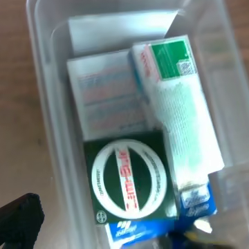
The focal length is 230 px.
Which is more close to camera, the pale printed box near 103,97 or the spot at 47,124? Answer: the pale printed box near 103,97
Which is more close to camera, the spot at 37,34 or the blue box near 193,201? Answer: the blue box near 193,201
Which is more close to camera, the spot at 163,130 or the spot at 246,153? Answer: the spot at 163,130
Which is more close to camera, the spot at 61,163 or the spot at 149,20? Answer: the spot at 149,20
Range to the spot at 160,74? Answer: 18.4 centimetres
